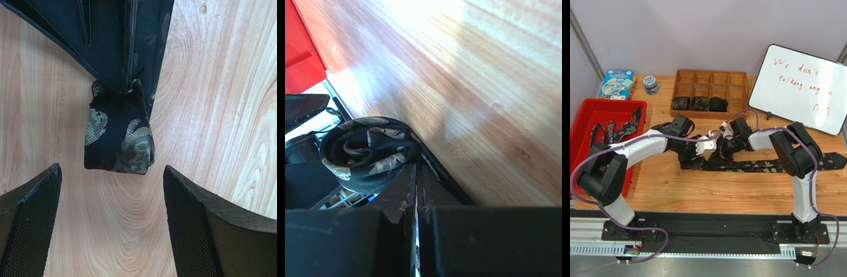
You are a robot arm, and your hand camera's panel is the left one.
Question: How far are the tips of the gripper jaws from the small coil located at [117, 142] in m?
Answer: 0.028 metres.

